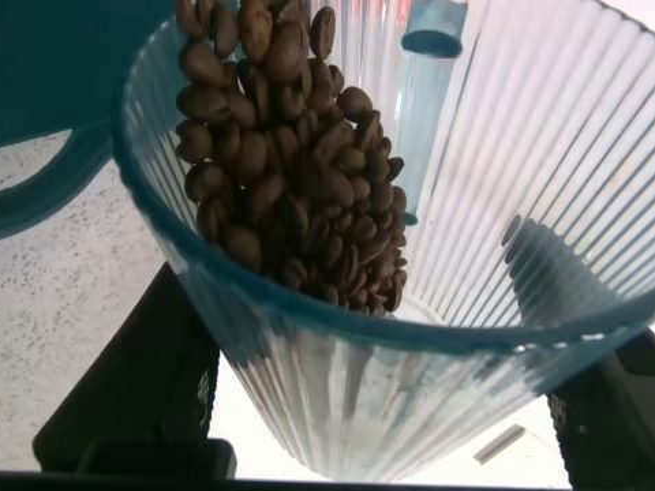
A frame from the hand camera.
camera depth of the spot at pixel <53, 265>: 253 millimetres
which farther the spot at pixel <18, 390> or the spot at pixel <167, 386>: the spot at pixel <18, 390>
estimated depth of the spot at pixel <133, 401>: 71 millimetres
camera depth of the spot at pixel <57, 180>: 104 millimetres
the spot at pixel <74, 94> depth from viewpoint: 107 millimetres
